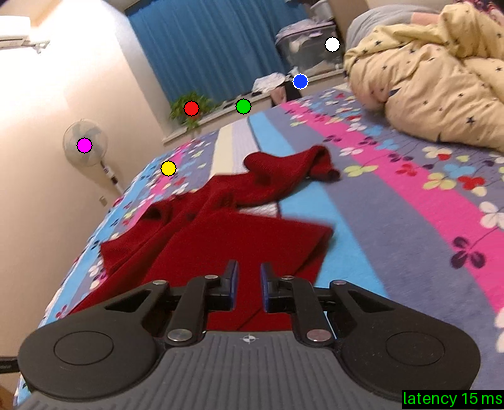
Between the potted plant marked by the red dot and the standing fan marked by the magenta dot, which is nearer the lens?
standing fan
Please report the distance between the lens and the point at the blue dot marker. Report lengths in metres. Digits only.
1.8
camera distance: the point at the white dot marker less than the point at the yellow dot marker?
Nope
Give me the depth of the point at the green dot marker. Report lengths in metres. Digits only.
1.9
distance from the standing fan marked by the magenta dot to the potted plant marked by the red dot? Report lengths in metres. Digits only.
1.0
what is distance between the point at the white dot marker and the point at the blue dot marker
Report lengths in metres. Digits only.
0.5
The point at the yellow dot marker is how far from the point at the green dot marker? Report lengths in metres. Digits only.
1.1
